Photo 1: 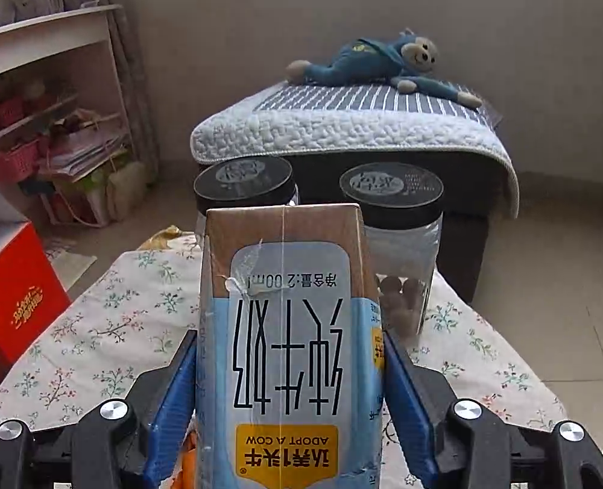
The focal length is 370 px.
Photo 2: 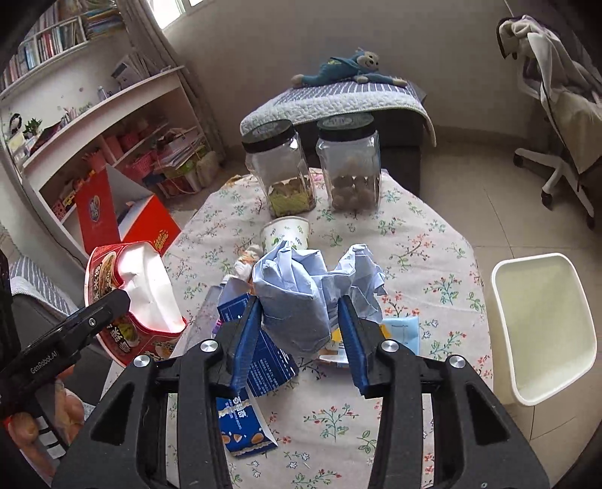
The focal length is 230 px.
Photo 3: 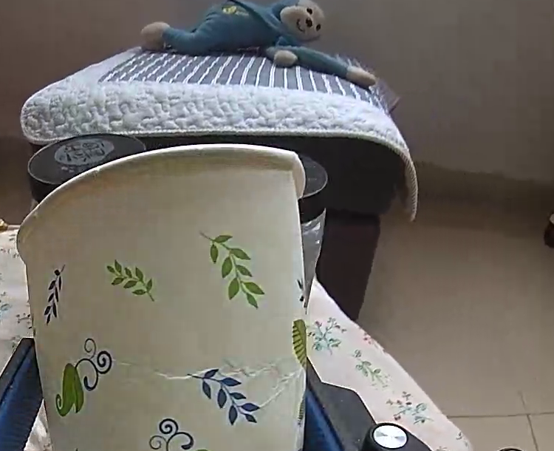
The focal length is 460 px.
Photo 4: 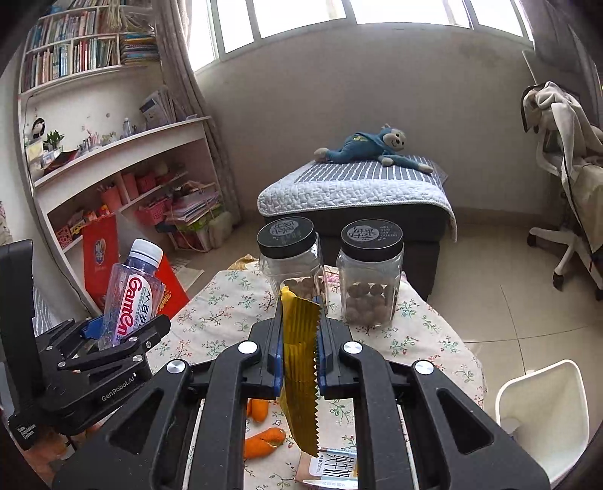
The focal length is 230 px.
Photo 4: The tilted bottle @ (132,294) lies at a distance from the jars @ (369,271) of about 27.8 cm.
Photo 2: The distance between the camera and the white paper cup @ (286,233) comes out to 33.3 cm.
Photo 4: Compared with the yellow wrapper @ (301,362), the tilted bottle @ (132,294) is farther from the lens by 5.4 cm.
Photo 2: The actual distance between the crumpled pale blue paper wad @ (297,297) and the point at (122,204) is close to 101.2 cm.
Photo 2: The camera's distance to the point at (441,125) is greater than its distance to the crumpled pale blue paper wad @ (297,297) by 83.3 cm.
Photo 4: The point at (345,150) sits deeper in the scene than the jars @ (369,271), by 51.0 cm.
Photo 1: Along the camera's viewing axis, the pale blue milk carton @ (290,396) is 9.0 cm out.
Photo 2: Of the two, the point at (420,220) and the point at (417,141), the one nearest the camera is the point at (420,220).
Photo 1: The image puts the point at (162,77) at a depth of 119.1 cm.
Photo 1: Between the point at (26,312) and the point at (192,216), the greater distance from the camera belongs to the point at (192,216).
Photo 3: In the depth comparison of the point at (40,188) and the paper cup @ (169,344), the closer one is the paper cup @ (169,344).
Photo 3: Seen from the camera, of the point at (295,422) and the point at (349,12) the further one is the point at (349,12).
